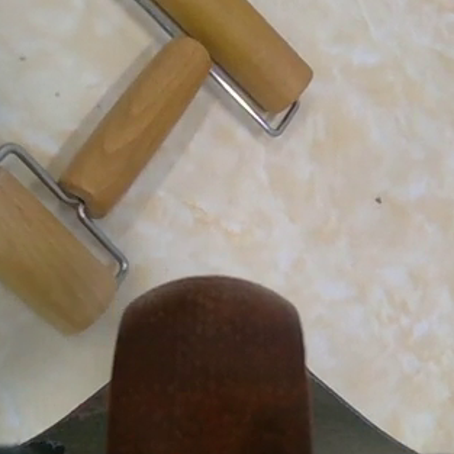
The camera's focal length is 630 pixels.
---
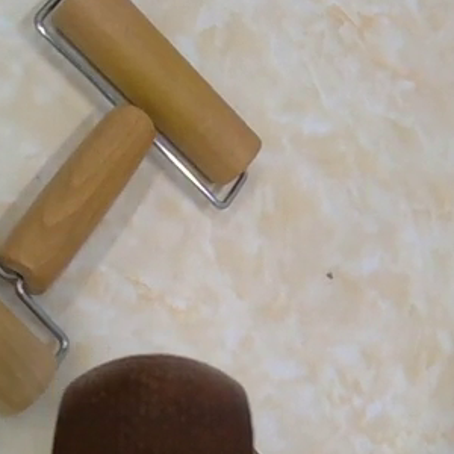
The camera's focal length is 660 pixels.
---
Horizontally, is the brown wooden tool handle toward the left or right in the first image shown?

left

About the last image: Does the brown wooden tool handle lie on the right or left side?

left

